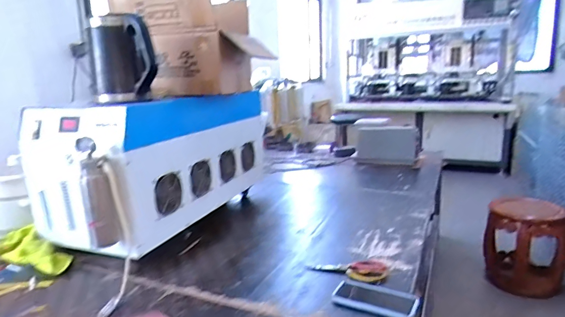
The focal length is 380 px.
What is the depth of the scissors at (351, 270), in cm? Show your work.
Edge pixels: (306, 268), (389, 268)
Actual size across the line of sight ≈ 21.0 cm
Size in the image = 389 - 306 = 83 px
Distance from the camera = focal length × actual size / size in the image = 380 × 21.0 / 83 = 96.1 cm
